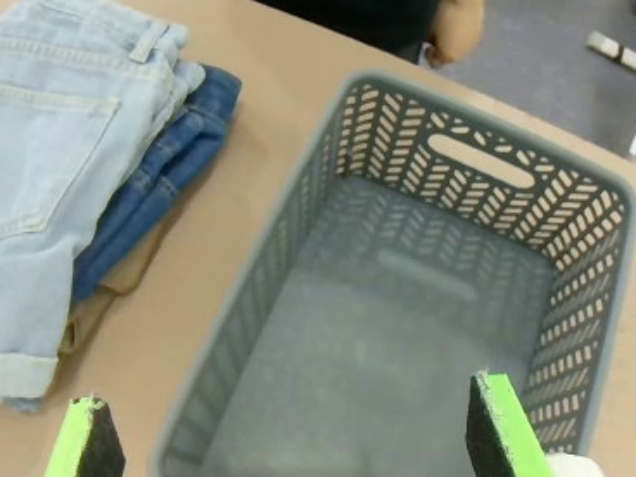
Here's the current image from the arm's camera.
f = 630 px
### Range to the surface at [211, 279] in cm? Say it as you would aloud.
Forty-eight centimetres.

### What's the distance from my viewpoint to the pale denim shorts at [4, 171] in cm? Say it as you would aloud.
Thirty-nine centimetres.

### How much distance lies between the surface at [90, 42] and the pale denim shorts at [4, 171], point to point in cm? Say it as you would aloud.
Eleven centimetres.

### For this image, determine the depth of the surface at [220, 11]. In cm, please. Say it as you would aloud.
Fifty-nine centimetres.

